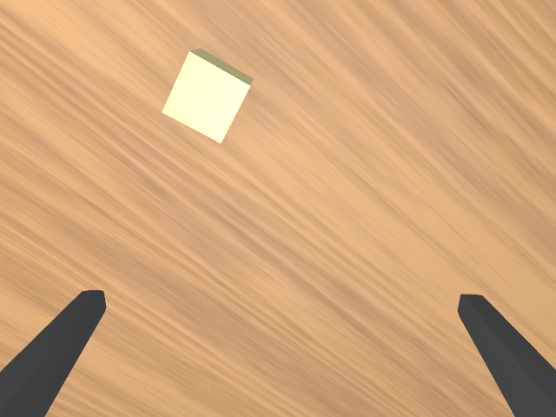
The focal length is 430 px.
1. How much more forward travel do the fingers need to be level with pixel (x=420, y=334) in meters? Roughly is fine. Digits only.
0.20
2. How much more forward travel do the fingers need to be level with the cube @ (x=207, y=94) in meters? Roughly is fine. Digits only.
0.16
3. How much more forward travel do the fingers need to be level with pixel (x=168, y=210) in meters? Roughly is fine. Digits only.
0.20
4. How much more forward travel do the fingers need to be level with pixel (x=364, y=80) in meters? Roughly is fine. Digits only.
0.20
5. left/right + up/down from the gripper axis to the cube @ (x=207, y=94)
Answer in meters. Roughly is fine.
0.04 left and 0.03 up
6. how far is pixel (x=168, y=210) off the gripper centerline, left or right in meters? Roughly is fine.
0.08 left
7. For pixel (x=364, y=80), what's the left/right correction for the gripper in meters? Roughly is fine.
0.05 right
8. Looking at the gripper, is pixel (x=420, y=334) off to its left or its right?
right
